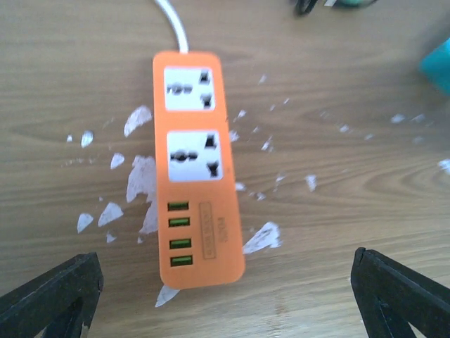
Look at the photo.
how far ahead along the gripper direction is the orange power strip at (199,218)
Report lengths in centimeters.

6.5

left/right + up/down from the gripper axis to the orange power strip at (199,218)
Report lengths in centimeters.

left: 1.5, then down: 2.4

